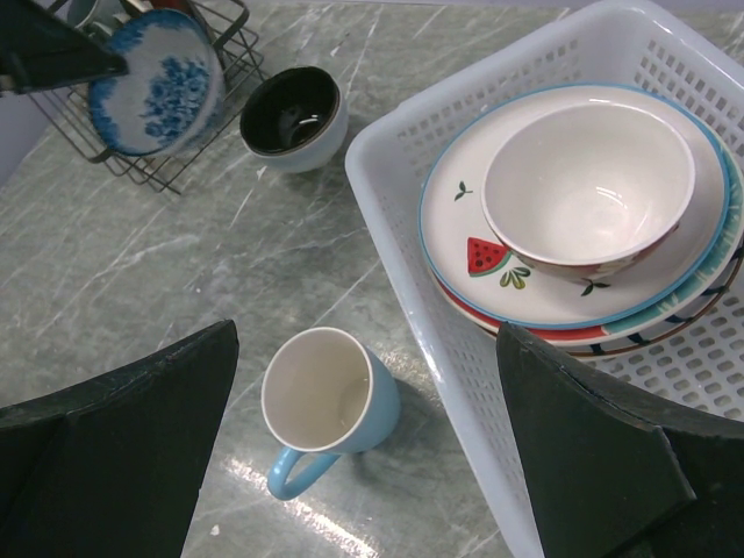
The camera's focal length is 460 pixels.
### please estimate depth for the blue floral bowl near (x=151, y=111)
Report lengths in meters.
Approx. 0.387 meters.

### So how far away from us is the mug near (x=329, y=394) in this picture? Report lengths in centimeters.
Approx. 37.7 centimeters.

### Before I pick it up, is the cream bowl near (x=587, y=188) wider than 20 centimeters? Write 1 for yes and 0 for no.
0

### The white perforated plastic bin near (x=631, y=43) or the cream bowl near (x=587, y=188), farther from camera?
The white perforated plastic bin.

